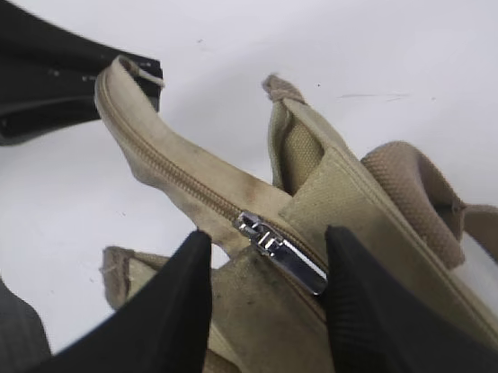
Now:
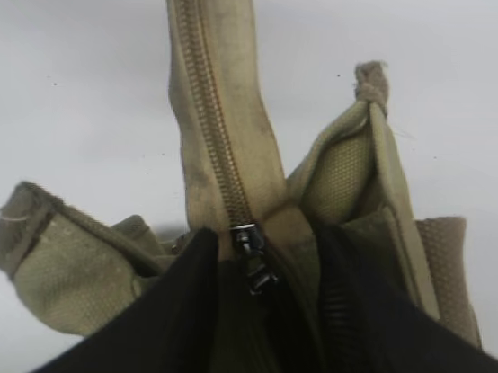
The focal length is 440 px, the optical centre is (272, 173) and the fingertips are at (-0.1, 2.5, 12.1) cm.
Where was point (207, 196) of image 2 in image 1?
[206, 216]
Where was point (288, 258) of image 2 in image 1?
[281, 224]
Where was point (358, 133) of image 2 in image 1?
[292, 123]
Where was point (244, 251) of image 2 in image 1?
[248, 232]
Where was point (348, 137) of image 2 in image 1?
[288, 128]
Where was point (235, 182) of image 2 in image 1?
[217, 199]
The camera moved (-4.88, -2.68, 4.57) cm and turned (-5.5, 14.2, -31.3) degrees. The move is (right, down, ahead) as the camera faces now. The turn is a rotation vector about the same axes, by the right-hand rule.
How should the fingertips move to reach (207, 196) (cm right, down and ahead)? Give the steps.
In image 1: (206, 216)
Lens distortion: small
Without the rotation = (206, 216) rotated by (5.5, -14.2, 31.3) degrees = (91, 103)
Disparity in x = 91 − 207 = -116 px
Pixels from centre = 91 − 272 = -181 px
Depth = (focal length × move right − pixels from centre × move ahead) / disparity = (440 × (-4.88) − (-181) × 4.57) / (-116) = (-2147.2 − (-827.17)) / (-116) = -1320.03 / (-116) = 11.4 cm
Right of the camera = (x − centre x) × depth / focal length = (207 − 272) × 11.4 / 440 = -1.7 cm
Down from the camera = (y − centre y) × depth / focal length = (196 − 173) × 11.4 / 440 = 0.6 cm
From the fingertips = (right, down, depth) − fingertips = (-1.7, 0.6, 11.4) − (-0.1, 2.5, 12.1) = (-1.6, -1.9, -0.7) cm
Would closing now pinch that exact spot? no
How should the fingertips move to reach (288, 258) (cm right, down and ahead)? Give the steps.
In image 1: (281, 224)
Lens distortion: small
Without the rotation = (281, 224) rotated by (5.5, -14.2, 31.3) degrees = (158, 152)
Disparity in x = 158 − 288 = -130 px
Pixels from centre = 158 − 272 = -114 px
Depth = (focal length × move right − pixels from centre × move ahead) / disparity = (440 × (-4.88) − (-114) × 4.57) / (-130) = (-2147.2 − (-520.98)) / (-130) = -1626.22 / (-130) = 12.5 cm
Right of the camera = (x − centre x) × depth / focal length = (288 − 272) × 12.5 / 440 = 0.5 cm
Down from the camera = (y − centre y) × depth / focal length = (258 − 173) × 12.5 / 440 = 2.4 cm
From the fingertips = (right, down, depth) − fingertips = (0.5, 2.4, 12.5) − (-0.1, 2.5, 12.1) = (0.6, -0.1, 0.4) cm
Would closing now pinch that exact spot? yes
